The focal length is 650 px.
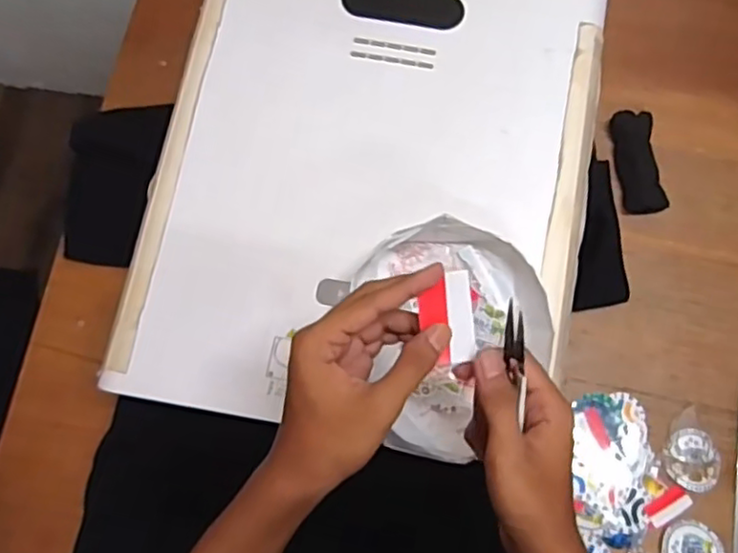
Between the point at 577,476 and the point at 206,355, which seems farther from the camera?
the point at 577,476

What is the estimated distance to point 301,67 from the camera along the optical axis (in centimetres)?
64.6

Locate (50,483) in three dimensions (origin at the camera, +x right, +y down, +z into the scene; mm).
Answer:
(-352, 230, 743)

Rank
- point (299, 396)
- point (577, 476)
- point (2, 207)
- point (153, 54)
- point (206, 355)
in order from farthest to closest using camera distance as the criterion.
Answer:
point (2, 207)
point (153, 54)
point (577, 476)
point (206, 355)
point (299, 396)

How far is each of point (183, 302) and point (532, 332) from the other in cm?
31.6

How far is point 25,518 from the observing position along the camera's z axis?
728mm

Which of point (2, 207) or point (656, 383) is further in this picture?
point (2, 207)

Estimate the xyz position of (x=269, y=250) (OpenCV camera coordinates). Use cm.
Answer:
(-9.5, -2.5, 63.6)

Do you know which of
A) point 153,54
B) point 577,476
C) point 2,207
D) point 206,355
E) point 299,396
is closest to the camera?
point 299,396

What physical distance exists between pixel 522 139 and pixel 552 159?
34mm

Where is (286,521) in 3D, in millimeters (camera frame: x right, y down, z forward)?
(-48, 144, 388)

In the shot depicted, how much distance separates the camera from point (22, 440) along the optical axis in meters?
0.73

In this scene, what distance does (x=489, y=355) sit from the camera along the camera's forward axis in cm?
40.6

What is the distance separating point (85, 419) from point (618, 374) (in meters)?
0.61

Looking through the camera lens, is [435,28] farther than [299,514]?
Yes

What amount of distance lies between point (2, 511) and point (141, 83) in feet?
1.72

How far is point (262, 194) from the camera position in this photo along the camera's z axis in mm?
639

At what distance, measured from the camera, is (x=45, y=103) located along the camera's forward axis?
1.78 meters

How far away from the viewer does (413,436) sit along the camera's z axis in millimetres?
513

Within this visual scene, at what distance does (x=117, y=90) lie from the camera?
33.07 inches

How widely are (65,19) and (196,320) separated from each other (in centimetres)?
148.7

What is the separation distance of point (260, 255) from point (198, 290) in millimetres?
66

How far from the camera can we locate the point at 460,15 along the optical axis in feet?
2.13
